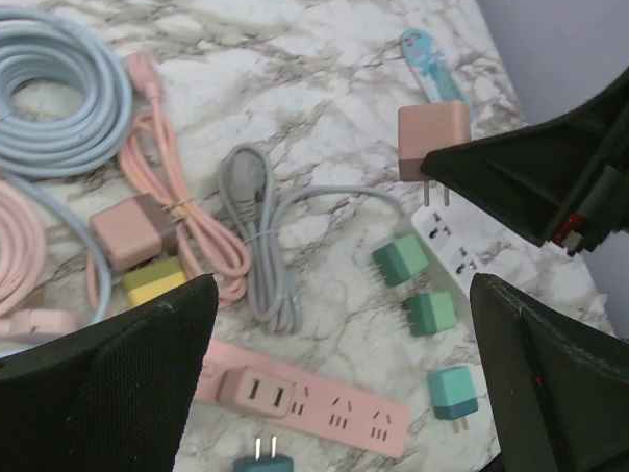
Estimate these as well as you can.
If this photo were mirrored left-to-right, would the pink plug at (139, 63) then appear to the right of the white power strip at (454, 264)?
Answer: yes
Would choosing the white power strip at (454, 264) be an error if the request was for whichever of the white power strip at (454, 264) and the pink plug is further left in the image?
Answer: yes
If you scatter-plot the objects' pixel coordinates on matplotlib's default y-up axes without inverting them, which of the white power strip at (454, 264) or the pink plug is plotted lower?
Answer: the pink plug
